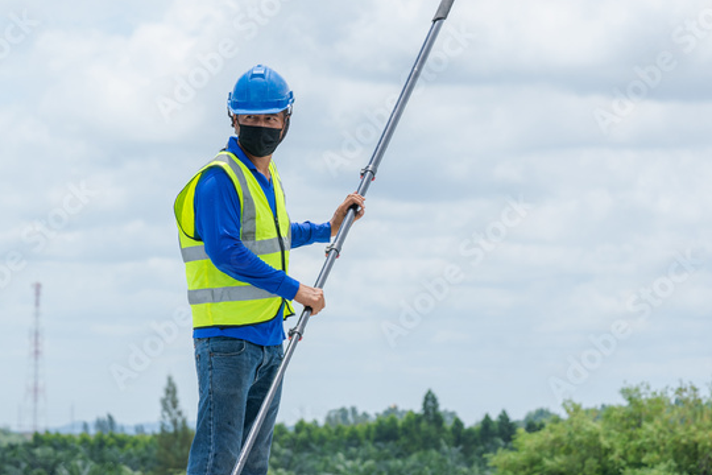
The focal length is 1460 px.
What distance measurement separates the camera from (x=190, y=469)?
6.76 m

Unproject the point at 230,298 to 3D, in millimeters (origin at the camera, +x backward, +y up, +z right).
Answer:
(-6815, -286, -589)

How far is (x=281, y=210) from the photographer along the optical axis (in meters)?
7.05

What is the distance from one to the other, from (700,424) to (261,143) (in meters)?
70.2

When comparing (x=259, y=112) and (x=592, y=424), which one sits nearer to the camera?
(x=259, y=112)

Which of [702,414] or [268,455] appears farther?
[702,414]

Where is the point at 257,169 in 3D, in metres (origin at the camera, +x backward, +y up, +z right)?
(-6.98, 0.32, -0.47)

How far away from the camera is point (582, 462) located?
247 feet

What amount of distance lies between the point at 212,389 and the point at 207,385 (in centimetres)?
5

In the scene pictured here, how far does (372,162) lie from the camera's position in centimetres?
755

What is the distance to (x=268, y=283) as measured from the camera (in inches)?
263

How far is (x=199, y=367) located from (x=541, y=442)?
72043 mm

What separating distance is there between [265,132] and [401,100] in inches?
40.9

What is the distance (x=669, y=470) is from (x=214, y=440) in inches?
2527

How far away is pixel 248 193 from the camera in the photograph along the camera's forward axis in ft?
22.4

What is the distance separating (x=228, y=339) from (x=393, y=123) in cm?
154

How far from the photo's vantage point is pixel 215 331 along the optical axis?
683 centimetres

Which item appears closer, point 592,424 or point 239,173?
point 239,173

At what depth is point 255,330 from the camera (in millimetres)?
6881

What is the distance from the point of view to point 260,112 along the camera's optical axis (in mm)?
6874

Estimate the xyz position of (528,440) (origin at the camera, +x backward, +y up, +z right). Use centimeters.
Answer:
(-7834, -1085, 923)
